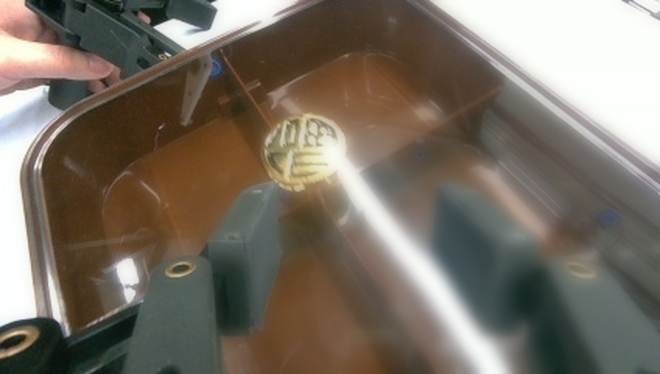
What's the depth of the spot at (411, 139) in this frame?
6.8 in
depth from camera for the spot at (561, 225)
7.4 in
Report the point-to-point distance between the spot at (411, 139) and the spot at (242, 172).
4.7 in
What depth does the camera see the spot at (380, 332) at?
6.8 in
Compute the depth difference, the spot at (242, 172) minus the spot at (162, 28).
-4.0 in
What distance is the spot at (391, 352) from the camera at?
6.6 in
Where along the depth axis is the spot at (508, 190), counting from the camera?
8.0 in
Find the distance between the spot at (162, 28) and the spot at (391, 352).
13.9 in
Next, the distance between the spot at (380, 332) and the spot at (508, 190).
4.4 in
